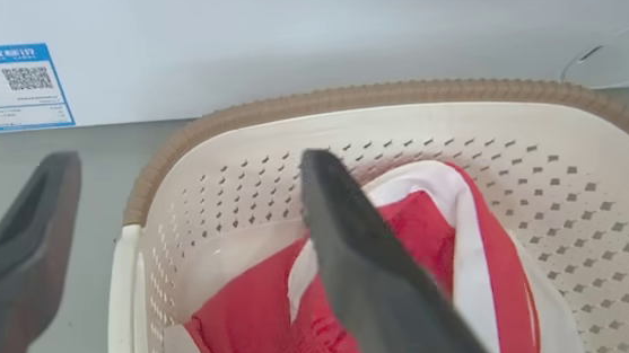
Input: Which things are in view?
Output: A laundry-style basket, red and white cloth, a blue and white label with a QR code, a white surface, a grey surface and two dark gripper fingers.
Input: How far into the scene is the basket at (564, 193), counting from the camera? Give it in cm.
Output: Close to 37.5 cm.
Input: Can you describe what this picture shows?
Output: Seen from a gripper's camera, a pale perforated basket with a tan rim holds red and white fabric, with a white surface behind it and the gripper's dark fingers in front.
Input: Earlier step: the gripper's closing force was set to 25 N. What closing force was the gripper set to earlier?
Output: The closing force was set to 25 N.
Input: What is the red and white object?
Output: It is a piece of fabric, possibly clothing.
